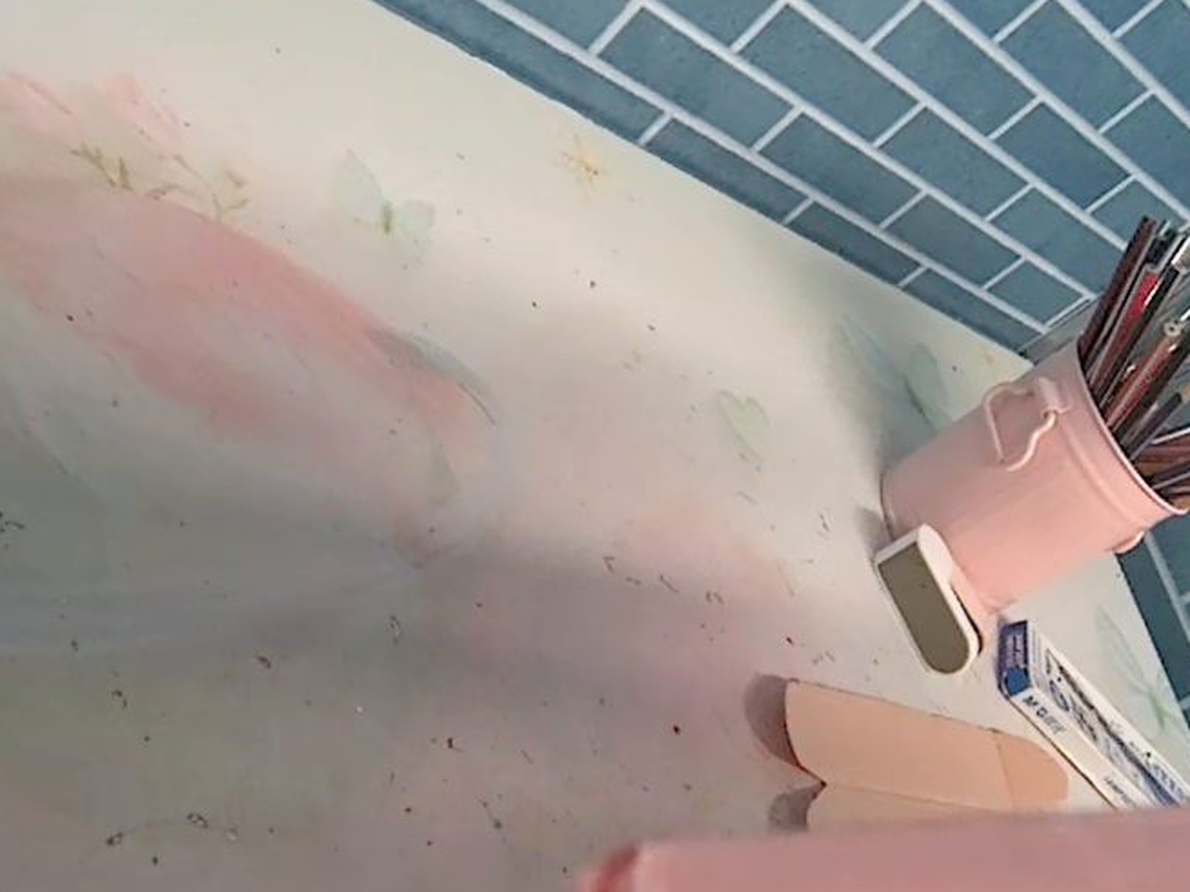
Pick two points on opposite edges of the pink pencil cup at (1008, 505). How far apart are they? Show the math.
Real span ≈ 9.1 cm
Edge pixels: (946, 547), (1111, 436)
Span in pixels = √((1111 − 946)² + (547 − 436)²) = 199 px
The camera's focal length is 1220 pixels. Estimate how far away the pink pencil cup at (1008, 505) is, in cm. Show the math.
Distance = focal length × real span ÷ span in pixels = 1220 × 9.1 ÷ 199 = 55.8 cm
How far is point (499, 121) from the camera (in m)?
0.55
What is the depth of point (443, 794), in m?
0.36
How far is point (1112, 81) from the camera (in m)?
0.72
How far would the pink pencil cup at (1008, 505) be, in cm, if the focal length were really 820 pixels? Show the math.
Distance = focal length × real span ÷ span in pixels = 820 × 9.1 ÷ 199 = 37.5 cm
